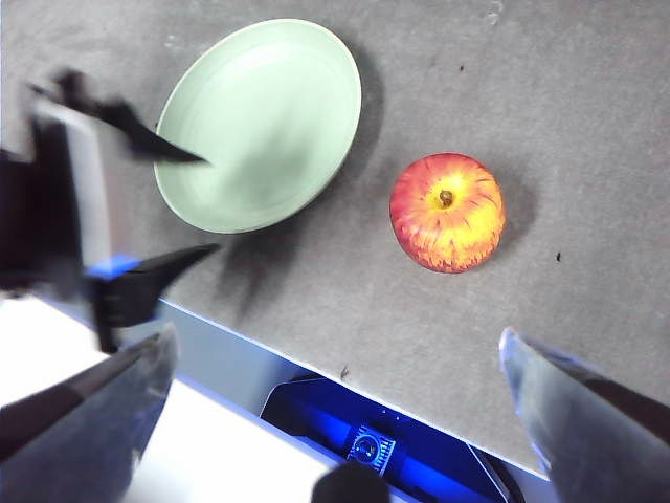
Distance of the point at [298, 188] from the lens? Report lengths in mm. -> 396
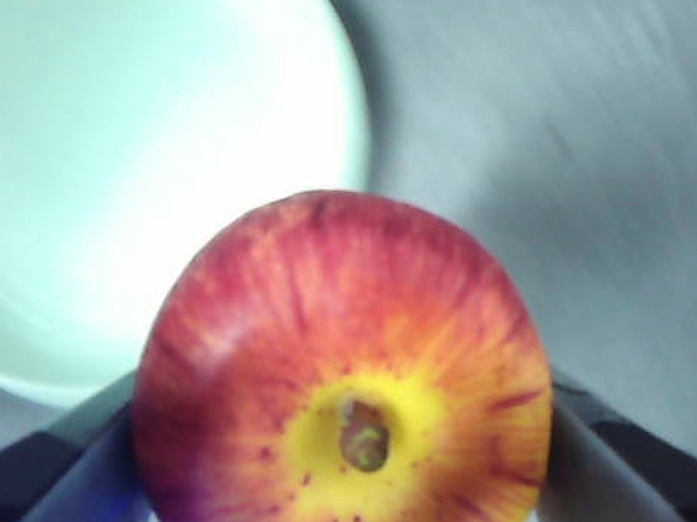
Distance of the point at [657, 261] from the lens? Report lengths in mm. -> 254
